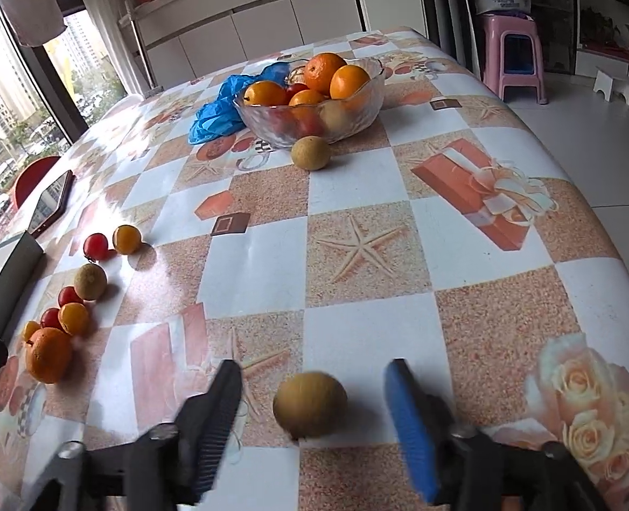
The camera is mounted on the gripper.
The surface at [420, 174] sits 0.205 metres from the camera.
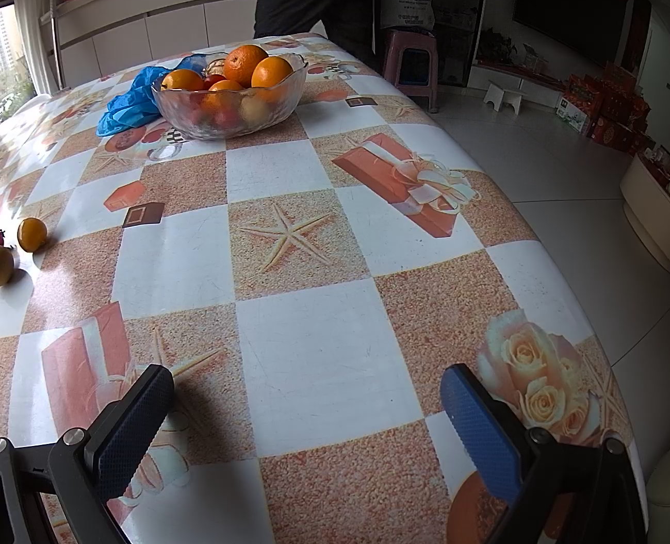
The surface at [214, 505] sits 0.080 metres from the camera.
